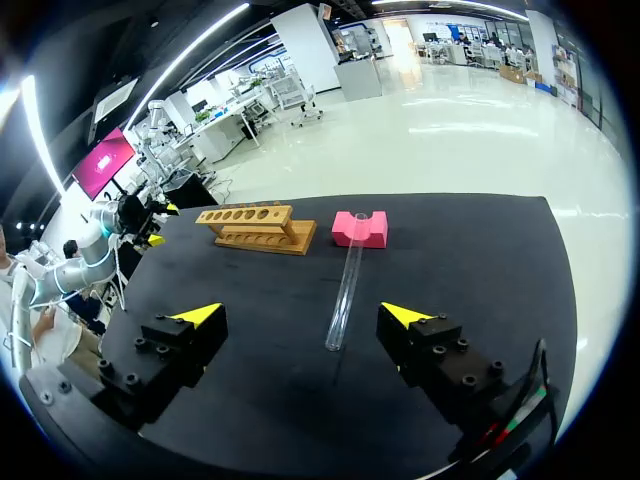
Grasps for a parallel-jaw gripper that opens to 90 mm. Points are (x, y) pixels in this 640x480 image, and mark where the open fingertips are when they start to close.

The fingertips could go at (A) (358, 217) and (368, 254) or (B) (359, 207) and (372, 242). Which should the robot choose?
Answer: A

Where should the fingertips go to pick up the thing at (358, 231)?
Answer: [[359, 214], [360, 255]]

